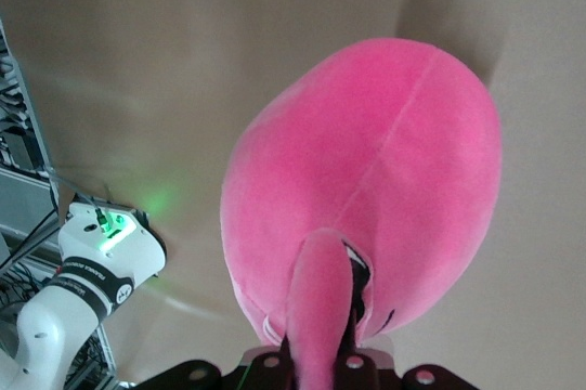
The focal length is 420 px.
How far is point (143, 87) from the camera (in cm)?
63.8
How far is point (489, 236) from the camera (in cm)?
60.8
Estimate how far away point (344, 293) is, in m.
0.135
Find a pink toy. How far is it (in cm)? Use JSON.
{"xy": [364, 176], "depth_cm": 17.1}
